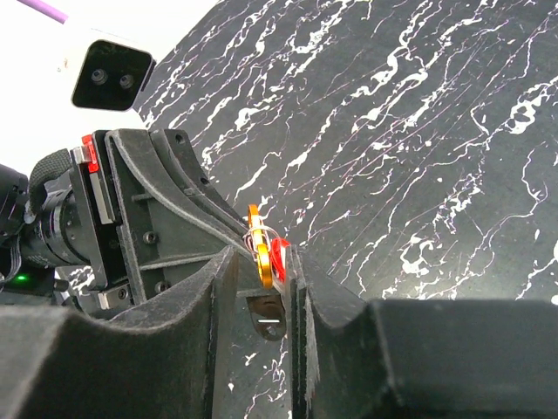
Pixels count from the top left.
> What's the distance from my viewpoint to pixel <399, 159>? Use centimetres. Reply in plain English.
Seen from the camera, pixel <399, 159> lies at a depth of 39.8 centimetres.
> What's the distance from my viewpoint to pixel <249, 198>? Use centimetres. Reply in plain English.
Seen from the camera, pixel <249, 198> lies at a depth of 44.8 centimetres.
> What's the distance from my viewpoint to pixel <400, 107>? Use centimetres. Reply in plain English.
Seen from the camera, pixel <400, 107> lies at a depth of 42.5 centimetres.
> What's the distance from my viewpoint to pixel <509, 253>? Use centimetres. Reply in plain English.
Seen from the camera, pixel <509, 253> lies at a depth of 32.2 centimetres.
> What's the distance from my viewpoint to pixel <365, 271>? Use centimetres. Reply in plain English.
Seen from the camera, pixel <365, 271> lies at a depth of 36.1 centimetres.
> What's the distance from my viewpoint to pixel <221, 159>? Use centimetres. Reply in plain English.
Seen from the camera, pixel <221, 159> lies at a depth of 49.3 centimetres.
